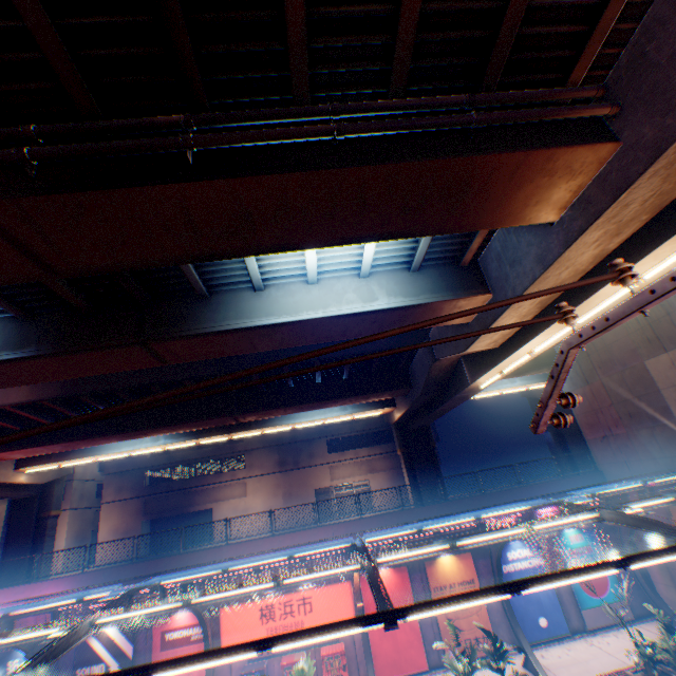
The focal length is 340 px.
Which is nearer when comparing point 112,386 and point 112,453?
point 112,386

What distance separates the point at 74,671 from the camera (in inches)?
627

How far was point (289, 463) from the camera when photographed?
39500 millimetres

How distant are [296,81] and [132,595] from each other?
14.0 meters

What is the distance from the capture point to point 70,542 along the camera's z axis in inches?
1410

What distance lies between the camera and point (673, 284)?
1820 millimetres

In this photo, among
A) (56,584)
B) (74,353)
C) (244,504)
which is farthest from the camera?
(244,504)

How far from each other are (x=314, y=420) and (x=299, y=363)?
8.57 m

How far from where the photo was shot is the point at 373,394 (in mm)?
21609

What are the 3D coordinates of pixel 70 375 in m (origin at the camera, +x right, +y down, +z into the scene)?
(-9.16, 1.28, 11.56)

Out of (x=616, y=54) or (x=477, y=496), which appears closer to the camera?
(x=616, y=54)

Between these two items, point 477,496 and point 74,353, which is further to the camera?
point 477,496

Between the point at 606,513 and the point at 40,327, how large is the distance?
17.7m

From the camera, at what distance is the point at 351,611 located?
17078 millimetres

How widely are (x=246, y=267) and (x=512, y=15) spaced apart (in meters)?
7.72

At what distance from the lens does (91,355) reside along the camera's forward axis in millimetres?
10523

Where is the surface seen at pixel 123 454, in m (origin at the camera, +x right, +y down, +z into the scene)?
(-16.14, 8.76, 25.38)

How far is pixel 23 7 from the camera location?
14.6 feet

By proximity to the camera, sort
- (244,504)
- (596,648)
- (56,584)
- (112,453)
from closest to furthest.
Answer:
(596,648) < (56,584) < (112,453) < (244,504)

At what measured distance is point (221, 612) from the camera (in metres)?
16.9

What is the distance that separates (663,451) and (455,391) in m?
10.1

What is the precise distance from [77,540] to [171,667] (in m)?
43.4

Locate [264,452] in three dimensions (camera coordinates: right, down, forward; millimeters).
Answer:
(-8660, 13520, 39875)
